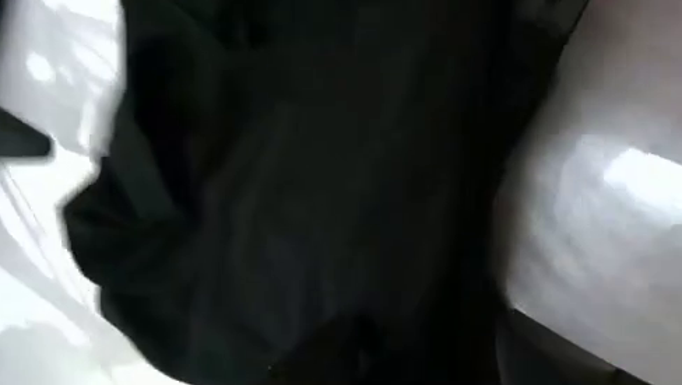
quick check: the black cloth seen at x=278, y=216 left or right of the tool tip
left
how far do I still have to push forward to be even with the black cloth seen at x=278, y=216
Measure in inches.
2.7
